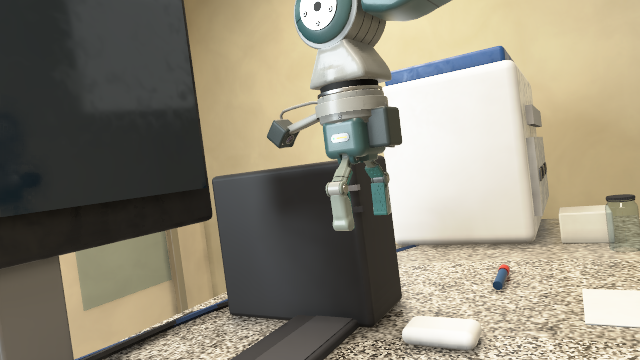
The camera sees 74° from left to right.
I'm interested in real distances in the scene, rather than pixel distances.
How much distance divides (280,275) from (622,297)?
0.643 meters

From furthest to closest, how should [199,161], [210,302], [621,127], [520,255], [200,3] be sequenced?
1. [200,3]
2. [621,127]
3. [520,255]
4. [210,302]
5. [199,161]

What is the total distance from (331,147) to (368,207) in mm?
437

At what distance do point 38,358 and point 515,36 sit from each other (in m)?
2.517

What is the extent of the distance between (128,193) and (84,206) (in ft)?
0.184

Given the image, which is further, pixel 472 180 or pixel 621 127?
pixel 621 127

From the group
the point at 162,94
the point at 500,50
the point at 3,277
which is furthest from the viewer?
the point at 500,50

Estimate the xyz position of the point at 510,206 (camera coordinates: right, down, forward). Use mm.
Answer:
(574, 80, 1281)

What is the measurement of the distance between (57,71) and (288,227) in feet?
1.578

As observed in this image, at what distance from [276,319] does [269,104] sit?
8.142ft

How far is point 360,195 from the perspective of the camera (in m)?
0.789

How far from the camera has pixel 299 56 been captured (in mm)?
3041

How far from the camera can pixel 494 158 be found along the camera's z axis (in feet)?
4.239

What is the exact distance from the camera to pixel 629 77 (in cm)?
210.4

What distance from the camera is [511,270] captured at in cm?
104.4

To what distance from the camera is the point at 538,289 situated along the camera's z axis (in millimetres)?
887

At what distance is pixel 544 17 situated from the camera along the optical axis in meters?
2.263

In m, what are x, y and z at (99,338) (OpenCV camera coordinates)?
(-1.449, 1.042, 2.796)

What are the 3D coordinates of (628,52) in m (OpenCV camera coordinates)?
(1.521, -0.629, 2.098)

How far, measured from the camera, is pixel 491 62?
1.301 m

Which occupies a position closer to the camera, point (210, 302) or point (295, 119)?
point (210, 302)

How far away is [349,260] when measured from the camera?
79.5cm

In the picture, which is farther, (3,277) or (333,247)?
(333,247)
